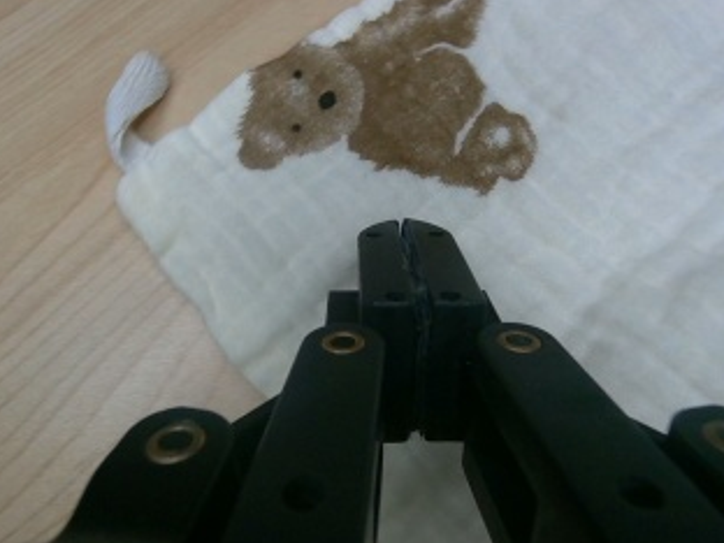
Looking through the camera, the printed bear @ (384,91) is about 5 inches away.
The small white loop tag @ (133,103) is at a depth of 5 inches.
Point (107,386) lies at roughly 4 inches from the camera.
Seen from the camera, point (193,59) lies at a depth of 5 inches.
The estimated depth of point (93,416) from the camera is 4 inches.
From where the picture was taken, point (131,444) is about 2 inches away.
